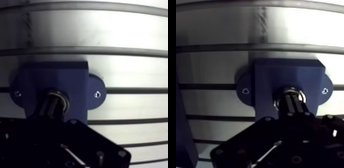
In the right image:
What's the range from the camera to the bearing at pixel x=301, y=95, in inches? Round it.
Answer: Maybe 7 in.
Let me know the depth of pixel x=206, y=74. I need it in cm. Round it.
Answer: About 20 cm.
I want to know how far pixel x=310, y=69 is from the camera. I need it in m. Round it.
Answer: About 0.17 m.
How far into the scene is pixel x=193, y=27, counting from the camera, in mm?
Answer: Estimated at 174 mm.
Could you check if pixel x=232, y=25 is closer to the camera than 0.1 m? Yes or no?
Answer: no
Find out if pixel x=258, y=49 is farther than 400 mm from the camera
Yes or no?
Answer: no
